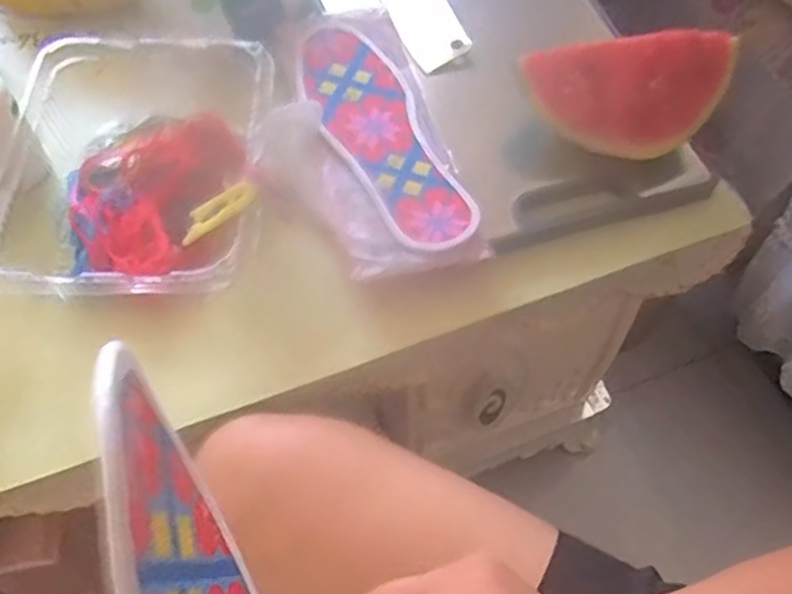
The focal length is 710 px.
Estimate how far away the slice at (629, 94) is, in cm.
49.6
